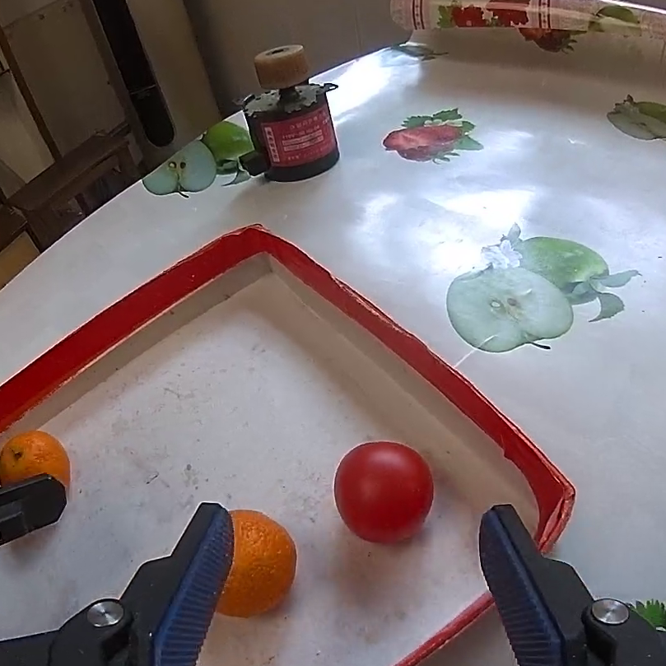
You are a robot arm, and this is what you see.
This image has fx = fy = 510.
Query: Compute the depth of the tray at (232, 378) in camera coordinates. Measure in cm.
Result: 22.4 centimetres.
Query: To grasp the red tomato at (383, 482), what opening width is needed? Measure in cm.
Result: 3.1 centimetres.
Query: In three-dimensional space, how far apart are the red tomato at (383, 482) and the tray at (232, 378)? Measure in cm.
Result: 10.1 centimetres.
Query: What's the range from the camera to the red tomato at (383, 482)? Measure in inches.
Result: 6.0 inches.
